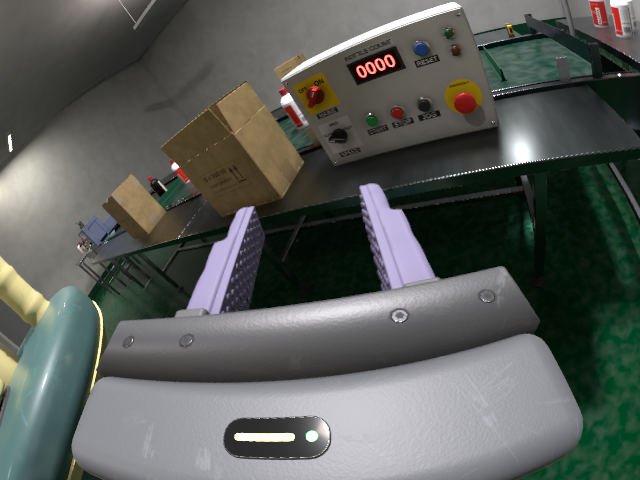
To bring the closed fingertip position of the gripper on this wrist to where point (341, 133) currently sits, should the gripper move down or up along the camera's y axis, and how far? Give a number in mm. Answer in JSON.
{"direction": "up", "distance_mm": 206}

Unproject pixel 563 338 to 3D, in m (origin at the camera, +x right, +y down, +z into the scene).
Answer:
(0.830, 0.336, 0.713)

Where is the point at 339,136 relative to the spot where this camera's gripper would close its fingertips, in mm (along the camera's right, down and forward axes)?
(46, -200, 427)

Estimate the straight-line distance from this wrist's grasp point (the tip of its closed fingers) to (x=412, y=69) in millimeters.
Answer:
434

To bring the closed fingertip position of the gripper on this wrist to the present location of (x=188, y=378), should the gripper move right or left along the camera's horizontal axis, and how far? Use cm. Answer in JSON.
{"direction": "left", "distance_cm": 2.4}

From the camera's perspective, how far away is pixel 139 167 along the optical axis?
17.263 ft

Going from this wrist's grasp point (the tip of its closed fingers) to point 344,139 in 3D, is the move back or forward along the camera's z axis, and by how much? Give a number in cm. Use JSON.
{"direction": "forward", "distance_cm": 41.7}

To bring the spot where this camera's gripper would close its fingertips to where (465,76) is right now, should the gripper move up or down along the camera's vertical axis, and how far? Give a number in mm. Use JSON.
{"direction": "up", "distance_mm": 268}

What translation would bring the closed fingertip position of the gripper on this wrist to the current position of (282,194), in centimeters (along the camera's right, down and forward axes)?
(-8.6, -9.6, 54.9)

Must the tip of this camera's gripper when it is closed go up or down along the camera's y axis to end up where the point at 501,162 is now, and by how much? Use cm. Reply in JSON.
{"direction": "up", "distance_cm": 10.9}

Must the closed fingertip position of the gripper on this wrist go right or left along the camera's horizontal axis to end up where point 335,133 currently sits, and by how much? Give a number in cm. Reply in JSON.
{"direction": "right", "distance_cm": 3.8}

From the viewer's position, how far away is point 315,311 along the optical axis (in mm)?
65

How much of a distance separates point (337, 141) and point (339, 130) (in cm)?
2.5

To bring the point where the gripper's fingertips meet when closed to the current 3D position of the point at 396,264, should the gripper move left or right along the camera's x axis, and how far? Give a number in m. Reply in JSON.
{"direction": "right", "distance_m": 0.030}

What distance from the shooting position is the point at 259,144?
0.65 m

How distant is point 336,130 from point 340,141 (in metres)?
0.03

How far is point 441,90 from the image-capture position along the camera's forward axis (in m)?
0.44

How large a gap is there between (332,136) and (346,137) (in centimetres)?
3.1

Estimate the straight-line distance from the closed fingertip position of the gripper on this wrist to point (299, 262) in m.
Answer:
1.64

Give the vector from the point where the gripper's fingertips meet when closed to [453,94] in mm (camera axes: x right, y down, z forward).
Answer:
(244, -245, 289)
